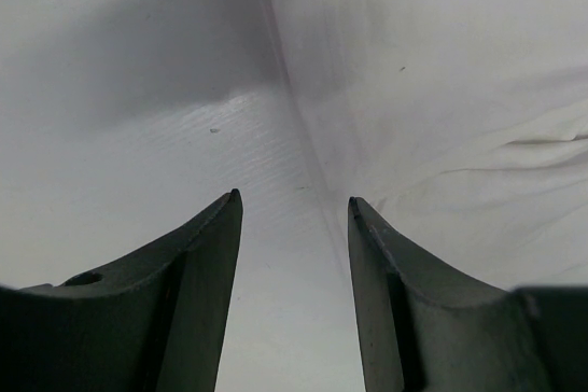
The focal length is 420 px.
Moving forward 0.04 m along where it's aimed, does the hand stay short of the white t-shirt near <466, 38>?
Yep

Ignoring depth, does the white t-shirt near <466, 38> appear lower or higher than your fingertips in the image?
Higher

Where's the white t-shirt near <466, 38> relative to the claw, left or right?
Right

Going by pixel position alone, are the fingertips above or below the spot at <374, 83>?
Below

